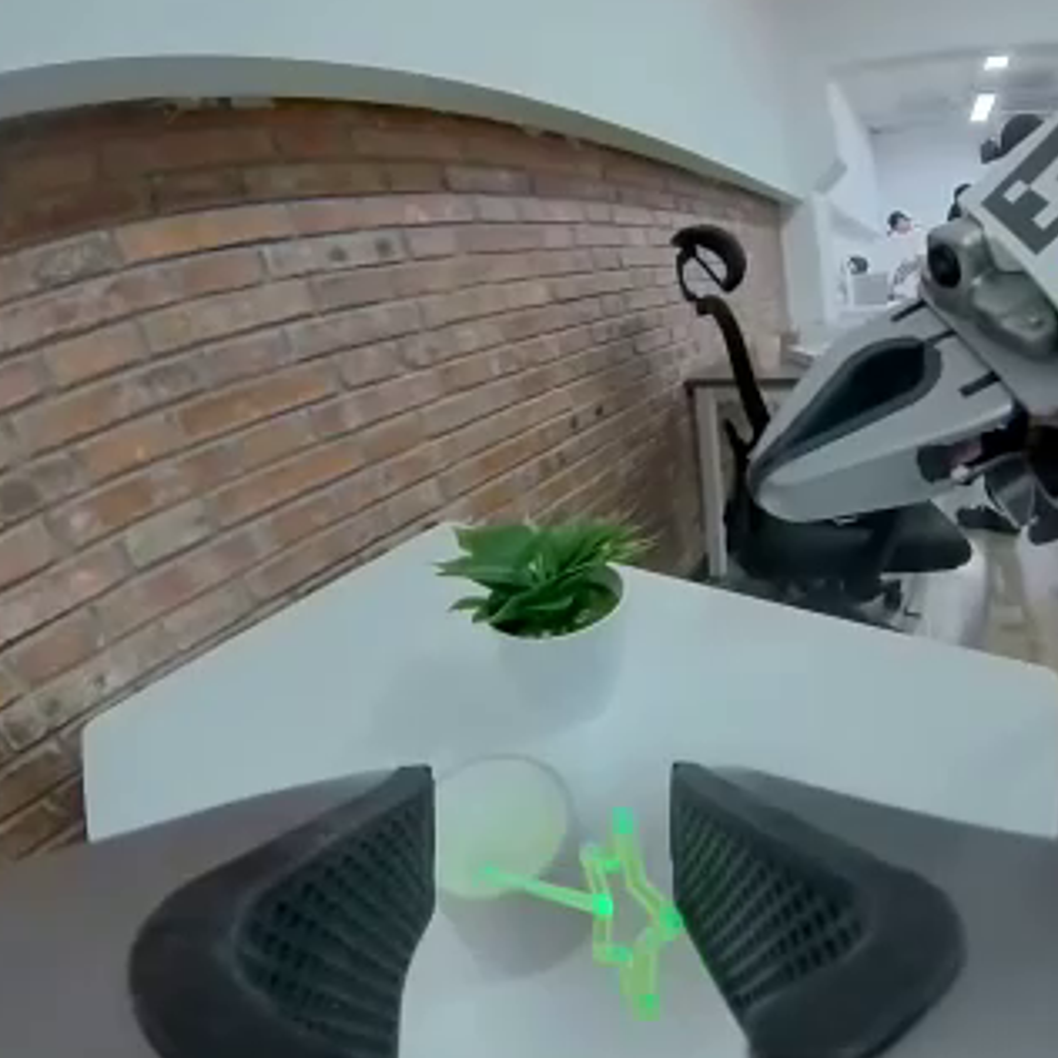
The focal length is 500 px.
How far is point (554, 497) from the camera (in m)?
1.110
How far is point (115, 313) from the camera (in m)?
0.467
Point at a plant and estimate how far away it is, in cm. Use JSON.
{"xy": [544, 574], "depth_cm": 36.4}
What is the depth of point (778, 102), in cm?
177.7
